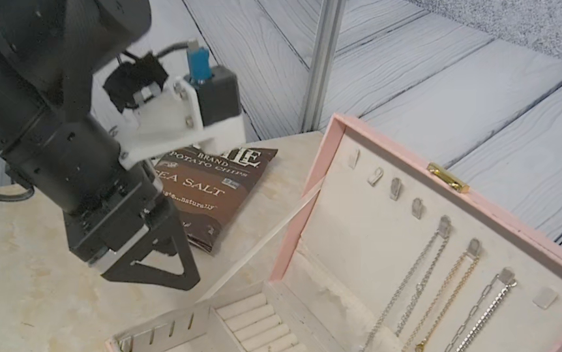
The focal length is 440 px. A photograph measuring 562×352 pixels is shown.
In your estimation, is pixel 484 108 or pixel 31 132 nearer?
pixel 31 132

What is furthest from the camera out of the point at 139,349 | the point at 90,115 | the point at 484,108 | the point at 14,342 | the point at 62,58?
the point at 484,108

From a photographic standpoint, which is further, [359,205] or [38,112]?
[359,205]

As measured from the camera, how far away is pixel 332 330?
398 mm

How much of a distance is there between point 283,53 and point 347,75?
127mm

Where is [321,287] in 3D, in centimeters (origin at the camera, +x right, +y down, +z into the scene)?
(3.7, 10.2, 41.3)

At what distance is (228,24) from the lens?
2.549 ft

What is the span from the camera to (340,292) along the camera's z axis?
398mm

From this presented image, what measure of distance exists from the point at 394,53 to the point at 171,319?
590mm

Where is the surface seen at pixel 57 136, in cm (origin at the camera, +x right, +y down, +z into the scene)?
(-13.0, -2.0, 25.0)

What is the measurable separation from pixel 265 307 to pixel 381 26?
1.816 feet

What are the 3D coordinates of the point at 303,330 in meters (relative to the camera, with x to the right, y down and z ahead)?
(0.021, 0.138, 0.400)

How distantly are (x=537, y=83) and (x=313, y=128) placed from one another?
421 mm

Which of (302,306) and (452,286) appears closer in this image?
(452,286)

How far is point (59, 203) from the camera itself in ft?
0.900

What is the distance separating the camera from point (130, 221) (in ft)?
0.903

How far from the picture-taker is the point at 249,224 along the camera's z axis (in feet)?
2.026

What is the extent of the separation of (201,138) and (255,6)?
0.542 meters

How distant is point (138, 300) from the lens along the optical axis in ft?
1.550

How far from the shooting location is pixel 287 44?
0.859m

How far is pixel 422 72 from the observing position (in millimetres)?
761

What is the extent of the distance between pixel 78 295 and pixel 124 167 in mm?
262

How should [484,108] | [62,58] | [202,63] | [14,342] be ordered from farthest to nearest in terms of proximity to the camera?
[484,108]
[14,342]
[202,63]
[62,58]
